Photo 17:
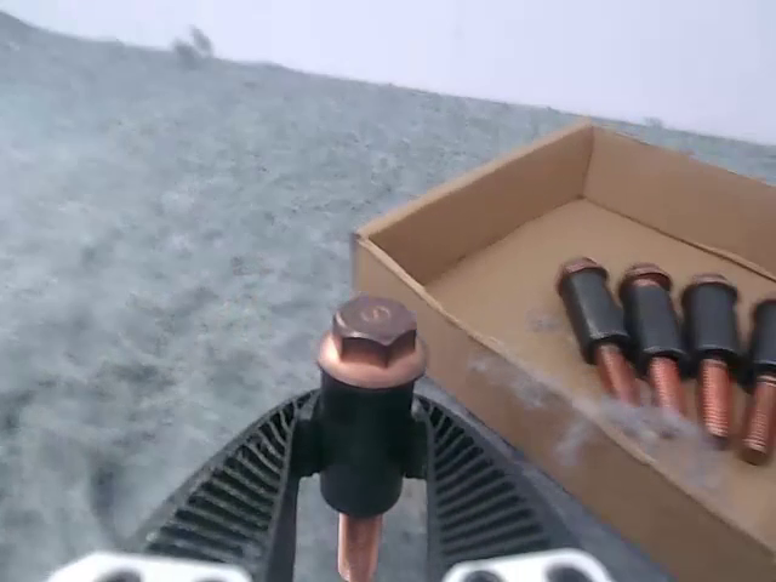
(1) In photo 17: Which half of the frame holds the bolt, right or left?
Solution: right
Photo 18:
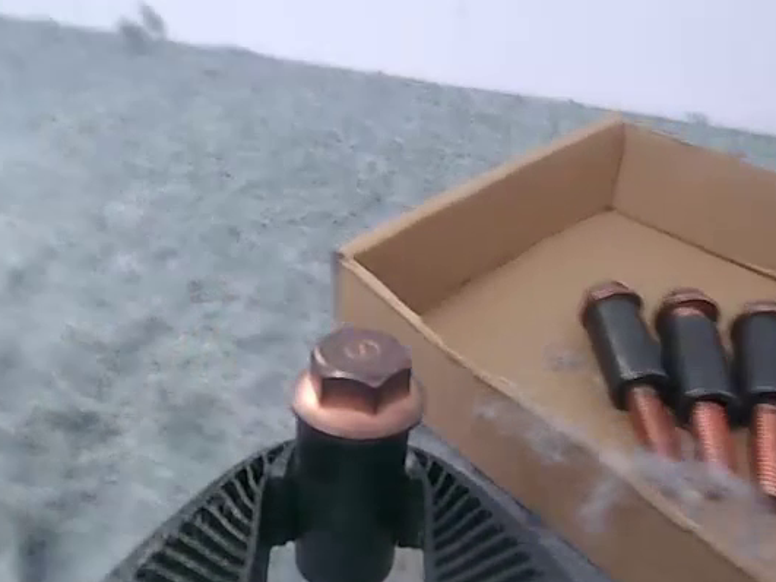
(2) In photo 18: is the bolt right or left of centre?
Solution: right
